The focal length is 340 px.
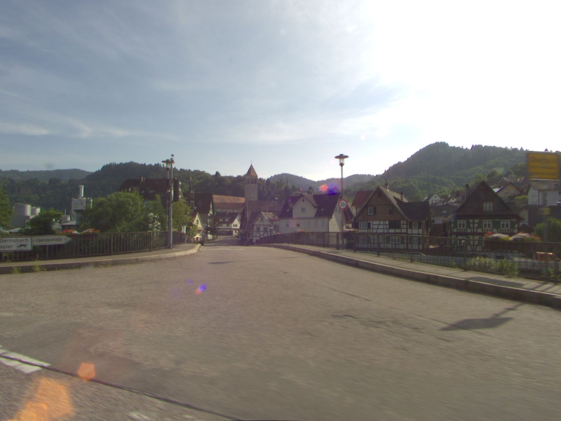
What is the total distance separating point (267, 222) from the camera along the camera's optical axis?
251 feet

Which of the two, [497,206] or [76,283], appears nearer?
[76,283]

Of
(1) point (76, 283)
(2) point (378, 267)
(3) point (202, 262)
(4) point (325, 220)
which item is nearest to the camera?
(1) point (76, 283)

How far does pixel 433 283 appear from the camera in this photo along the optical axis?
921 cm

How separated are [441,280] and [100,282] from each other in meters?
8.79

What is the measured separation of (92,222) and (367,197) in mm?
50557

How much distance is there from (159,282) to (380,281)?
5874 millimetres

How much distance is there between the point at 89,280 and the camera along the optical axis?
900cm

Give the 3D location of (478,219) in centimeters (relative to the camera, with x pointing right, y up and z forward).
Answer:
(3131, -144, 5646)

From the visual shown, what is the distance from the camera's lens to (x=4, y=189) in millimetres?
64701

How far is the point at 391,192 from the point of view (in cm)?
6920

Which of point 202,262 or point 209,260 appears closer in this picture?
point 202,262

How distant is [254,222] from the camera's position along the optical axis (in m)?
78.0

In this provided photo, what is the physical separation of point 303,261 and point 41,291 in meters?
9.51

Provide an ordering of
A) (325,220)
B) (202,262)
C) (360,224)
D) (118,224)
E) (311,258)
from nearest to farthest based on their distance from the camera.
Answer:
1. (202,262)
2. (311,258)
3. (118,224)
4. (360,224)
5. (325,220)

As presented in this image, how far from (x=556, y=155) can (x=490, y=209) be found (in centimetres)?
5423

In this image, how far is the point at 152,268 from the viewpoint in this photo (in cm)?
1154

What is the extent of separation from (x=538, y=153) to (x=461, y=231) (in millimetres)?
54111

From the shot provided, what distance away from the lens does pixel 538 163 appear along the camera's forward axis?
8.46 metres

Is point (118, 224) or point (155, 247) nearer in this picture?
point (155, 247)

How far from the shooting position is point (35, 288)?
792cm

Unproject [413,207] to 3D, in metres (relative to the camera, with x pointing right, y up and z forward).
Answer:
(23.16, 0.47, 61.64)

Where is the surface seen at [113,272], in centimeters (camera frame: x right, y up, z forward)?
(-535, -189, 1071)
